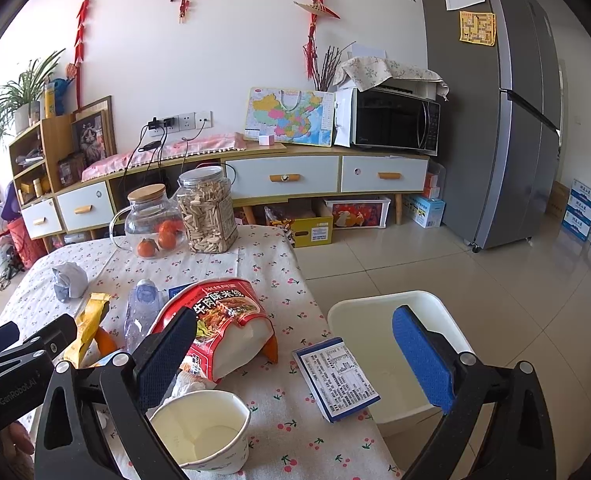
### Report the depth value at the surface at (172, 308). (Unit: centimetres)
22.4

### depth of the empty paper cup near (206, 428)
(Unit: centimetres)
16.3

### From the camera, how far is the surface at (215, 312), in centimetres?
22.2

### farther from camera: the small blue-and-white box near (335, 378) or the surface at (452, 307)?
surface at (452, 307)

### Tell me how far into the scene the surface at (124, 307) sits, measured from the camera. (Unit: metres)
0.309

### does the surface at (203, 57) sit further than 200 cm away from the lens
No

